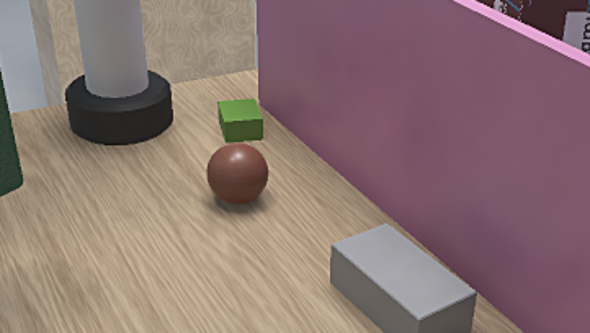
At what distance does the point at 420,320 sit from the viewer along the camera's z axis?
1.379ft

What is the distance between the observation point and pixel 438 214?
1.653ft

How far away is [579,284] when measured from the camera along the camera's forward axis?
402 mm

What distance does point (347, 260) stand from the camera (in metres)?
0.468

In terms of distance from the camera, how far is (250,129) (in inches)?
25.63

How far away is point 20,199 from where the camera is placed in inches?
22.80

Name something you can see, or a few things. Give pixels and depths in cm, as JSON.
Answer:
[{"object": "block", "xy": [241, 119], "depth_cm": 64.6}]

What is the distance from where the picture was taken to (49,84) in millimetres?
2241

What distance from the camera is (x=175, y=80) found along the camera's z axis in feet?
7.358
